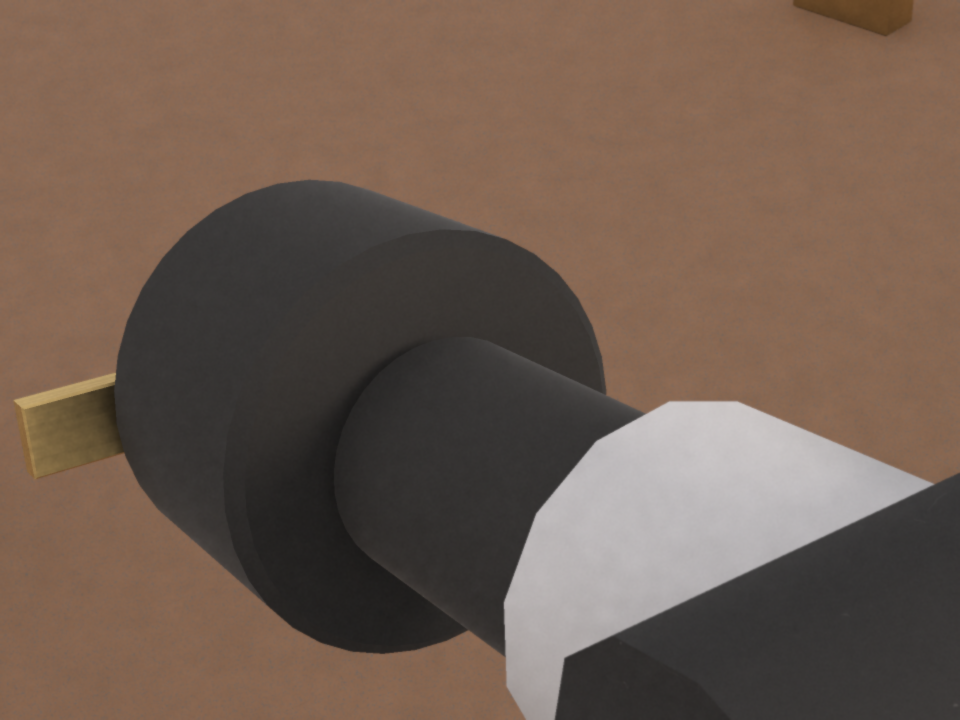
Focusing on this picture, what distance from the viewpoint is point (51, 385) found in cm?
230.8

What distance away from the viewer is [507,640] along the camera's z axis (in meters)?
0.237

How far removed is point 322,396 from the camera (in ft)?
0.958

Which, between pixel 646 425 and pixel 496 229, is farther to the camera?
pixel 496 229

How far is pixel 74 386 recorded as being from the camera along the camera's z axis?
0.335 m

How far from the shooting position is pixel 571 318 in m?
0.318

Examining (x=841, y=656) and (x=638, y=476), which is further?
(x=638, y=476)

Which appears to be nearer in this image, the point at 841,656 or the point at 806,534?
the point at 841,656

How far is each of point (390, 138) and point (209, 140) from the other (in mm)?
322

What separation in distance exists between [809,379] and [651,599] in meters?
2.032

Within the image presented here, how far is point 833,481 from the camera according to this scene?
8.39 inches

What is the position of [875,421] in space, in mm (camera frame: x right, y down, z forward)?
(515, 80, 2120)

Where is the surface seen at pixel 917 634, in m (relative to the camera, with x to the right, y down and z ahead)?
(0.045, 0.028, 0.167)

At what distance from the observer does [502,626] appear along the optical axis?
25.3 centimetres

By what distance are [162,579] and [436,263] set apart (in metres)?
1.743

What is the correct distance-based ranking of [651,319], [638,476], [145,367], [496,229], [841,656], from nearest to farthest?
[841,656] < [638,476] < [145,367] < [651,319] < [496,229]

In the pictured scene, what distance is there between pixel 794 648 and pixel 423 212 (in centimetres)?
16.9

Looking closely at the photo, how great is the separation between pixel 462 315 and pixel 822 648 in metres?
0.148

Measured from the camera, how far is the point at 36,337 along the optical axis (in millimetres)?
2407

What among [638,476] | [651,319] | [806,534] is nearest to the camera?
[806,534]

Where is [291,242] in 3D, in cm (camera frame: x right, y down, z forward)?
(-3.5, -2.2, 30.6)

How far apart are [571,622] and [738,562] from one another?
0.093 ft

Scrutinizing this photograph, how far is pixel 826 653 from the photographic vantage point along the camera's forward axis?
166 mm
